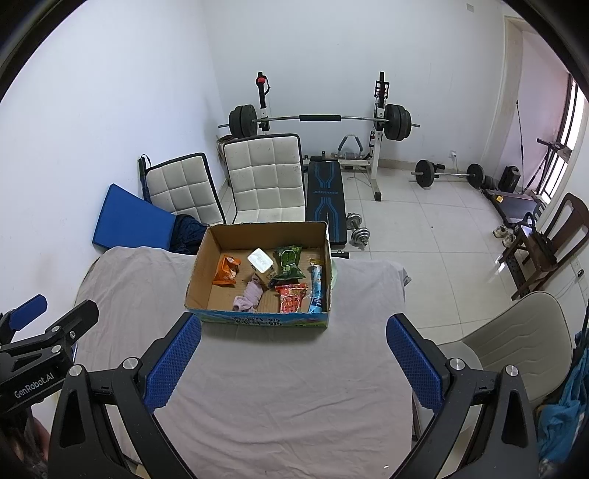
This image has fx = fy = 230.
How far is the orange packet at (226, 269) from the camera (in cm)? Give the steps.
Physical size ~ 8.4 cm
Opposite edges: (223, 286), (230, 256)
Apparent size = sqrt((230 - 223)**2 + (286 - 256)**2) = 31 px
Distance = focal length * physical size / apparent size = 230 * 8.4 / 31 = 62.3 cm
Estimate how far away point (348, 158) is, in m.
2.016
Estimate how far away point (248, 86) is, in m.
1.621
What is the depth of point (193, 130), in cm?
140.9
